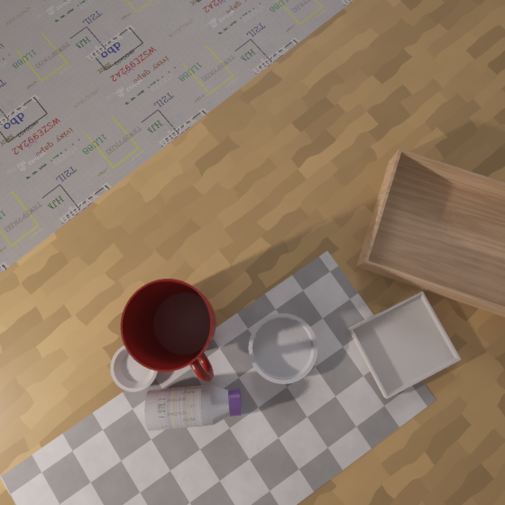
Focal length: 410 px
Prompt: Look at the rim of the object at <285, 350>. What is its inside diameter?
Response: 7 centimeters

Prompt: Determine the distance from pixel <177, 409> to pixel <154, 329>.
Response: 10 centimeters

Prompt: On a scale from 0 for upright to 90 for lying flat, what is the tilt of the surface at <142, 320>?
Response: 4 degrees

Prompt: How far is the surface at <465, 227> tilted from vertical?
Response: 90 degrees

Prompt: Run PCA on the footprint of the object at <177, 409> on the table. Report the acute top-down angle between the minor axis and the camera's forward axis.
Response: 5 degrees

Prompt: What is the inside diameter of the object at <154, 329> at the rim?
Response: 9 centimeters

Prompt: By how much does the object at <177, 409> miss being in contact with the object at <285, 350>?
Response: 3 centimeters

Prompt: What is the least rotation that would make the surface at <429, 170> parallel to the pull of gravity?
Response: 1 degree

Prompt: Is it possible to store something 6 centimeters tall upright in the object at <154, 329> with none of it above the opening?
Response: yes

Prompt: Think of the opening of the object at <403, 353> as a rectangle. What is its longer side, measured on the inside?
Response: 10 centimeters

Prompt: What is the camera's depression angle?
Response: 81 degrees

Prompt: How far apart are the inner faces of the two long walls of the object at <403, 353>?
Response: 9 centimeters

